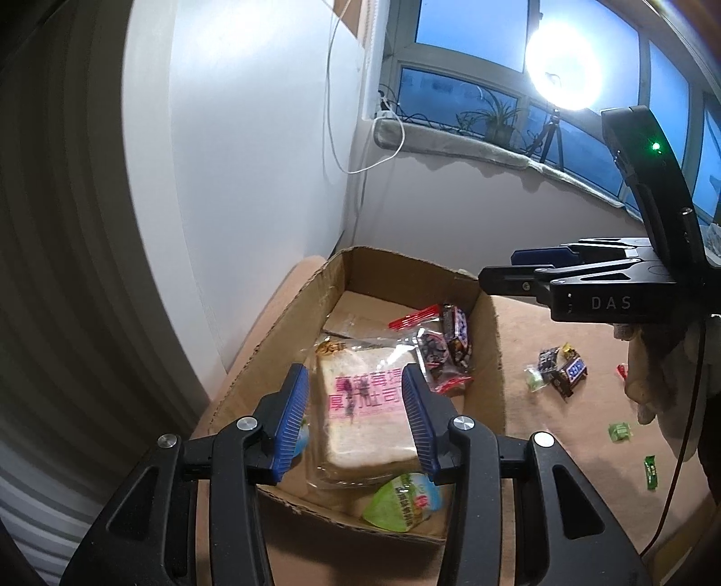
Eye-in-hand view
Comparing the shallow cardboard box at (489, 342) with the green-lidded jelly cup at (399, 500), the nearer to the camera is the green-lidded jelly cup.
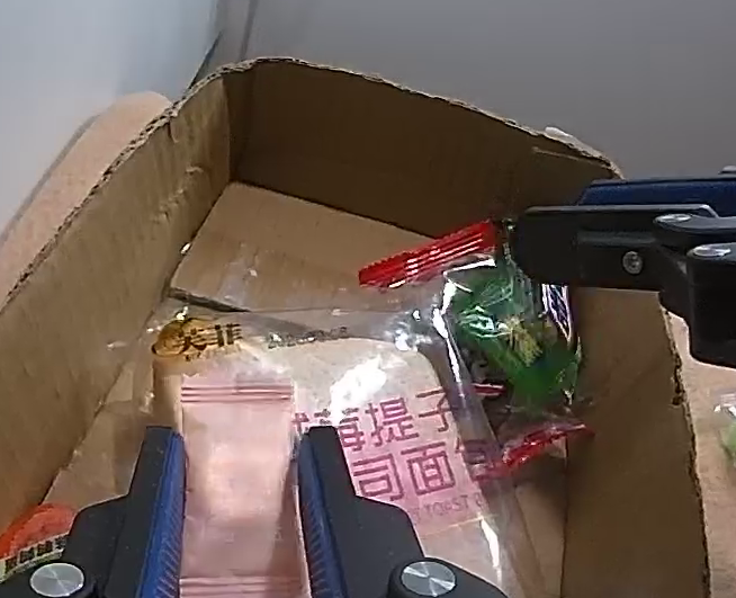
Comparing the open cardboard box at (637, 489) with the pink candy packet at (239, 489), the nearer to the camera is the pink candy packet.
